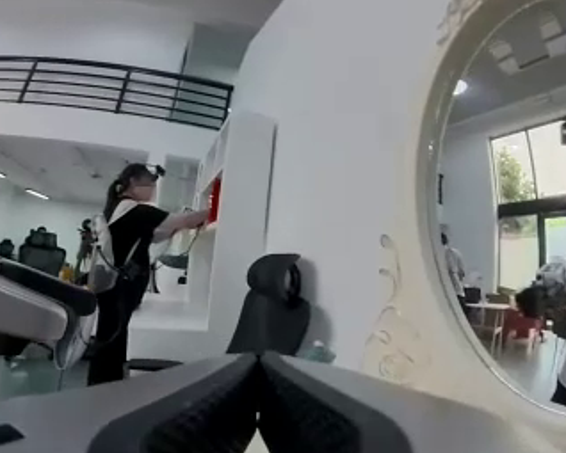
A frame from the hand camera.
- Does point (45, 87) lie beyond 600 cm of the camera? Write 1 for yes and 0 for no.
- 0
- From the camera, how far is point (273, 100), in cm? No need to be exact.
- The camera is 166 cm from point (273, 100).
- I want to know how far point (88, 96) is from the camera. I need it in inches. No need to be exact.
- Approximately 118 in.
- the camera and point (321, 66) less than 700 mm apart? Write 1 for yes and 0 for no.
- 0
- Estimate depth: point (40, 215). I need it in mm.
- About 4642 mm.
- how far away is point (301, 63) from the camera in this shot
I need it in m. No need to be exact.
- Approximately 1.24 m.
